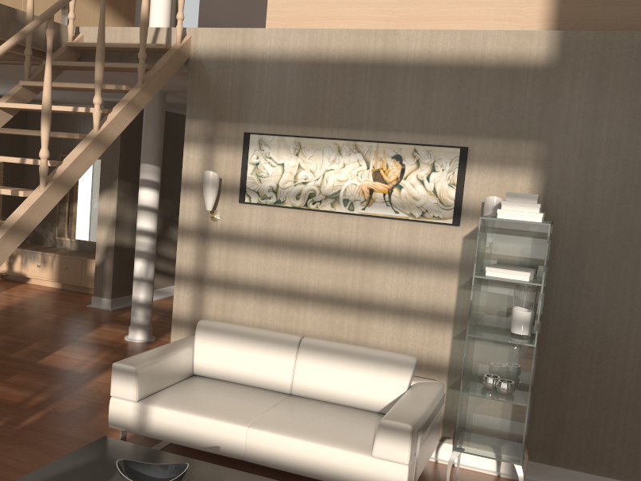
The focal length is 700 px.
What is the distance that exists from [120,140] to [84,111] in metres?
3.69

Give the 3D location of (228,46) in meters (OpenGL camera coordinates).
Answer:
(-0.64, 1.34, -4.88)

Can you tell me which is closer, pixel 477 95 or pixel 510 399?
pixel 510 399

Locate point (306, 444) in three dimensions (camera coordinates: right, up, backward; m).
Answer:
(-0.07, -1.05, -3.63)

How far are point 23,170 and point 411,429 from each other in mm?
7993

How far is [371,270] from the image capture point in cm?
461

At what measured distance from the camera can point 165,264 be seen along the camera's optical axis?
9.06 metres

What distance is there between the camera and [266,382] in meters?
4.35

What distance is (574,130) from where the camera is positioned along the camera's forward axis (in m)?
4.14

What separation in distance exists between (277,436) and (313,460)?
0.75 ft

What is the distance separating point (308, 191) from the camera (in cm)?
472

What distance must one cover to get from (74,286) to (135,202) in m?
1.57

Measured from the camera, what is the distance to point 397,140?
4499 mm

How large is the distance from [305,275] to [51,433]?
1895 mm

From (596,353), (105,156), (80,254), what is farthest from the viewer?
(80,254)

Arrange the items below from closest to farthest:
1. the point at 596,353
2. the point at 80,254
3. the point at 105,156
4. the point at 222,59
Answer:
the point at 596,353
the point at 222,59
the point at 105,156
the point at 80,254

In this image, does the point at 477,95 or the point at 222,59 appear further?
the point at 222,59

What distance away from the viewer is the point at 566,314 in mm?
4212

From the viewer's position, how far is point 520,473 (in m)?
3.72

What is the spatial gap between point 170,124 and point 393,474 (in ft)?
20.8

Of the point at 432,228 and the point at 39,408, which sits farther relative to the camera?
the point at 39,408

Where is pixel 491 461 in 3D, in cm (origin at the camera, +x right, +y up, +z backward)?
(107, -138, -440)

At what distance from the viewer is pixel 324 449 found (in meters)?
3.59
